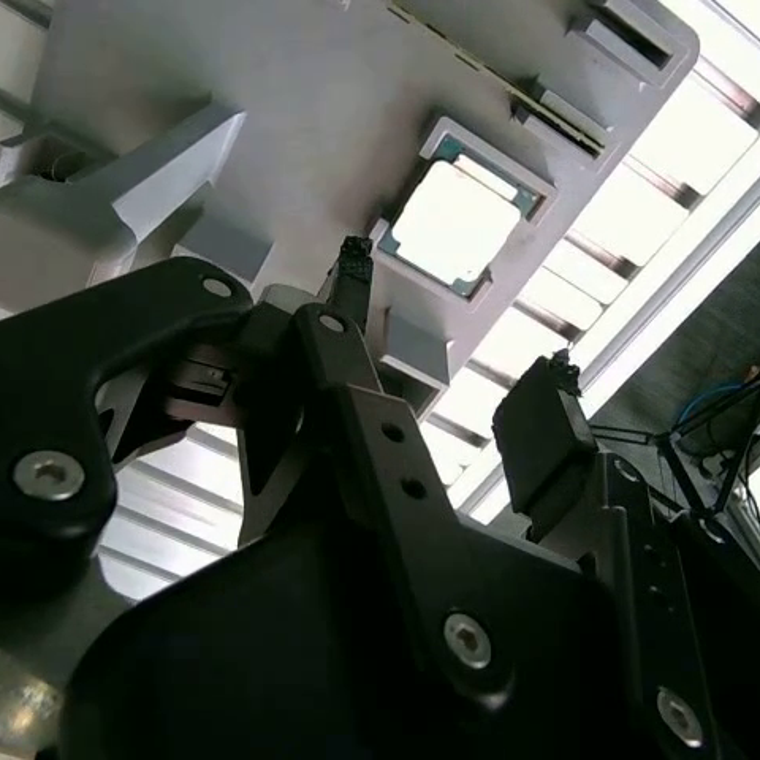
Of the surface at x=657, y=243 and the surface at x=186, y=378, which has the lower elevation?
surface at x=657, y=243
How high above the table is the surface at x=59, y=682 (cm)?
23.9
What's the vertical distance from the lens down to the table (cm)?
26.9
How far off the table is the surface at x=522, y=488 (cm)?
17.0
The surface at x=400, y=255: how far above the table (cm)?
1.7
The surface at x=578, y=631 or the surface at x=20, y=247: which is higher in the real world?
surface at x=578, y=631
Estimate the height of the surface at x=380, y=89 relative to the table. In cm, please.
0.0
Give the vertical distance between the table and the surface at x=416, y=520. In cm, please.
21.7
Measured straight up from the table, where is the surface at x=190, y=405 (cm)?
18.6
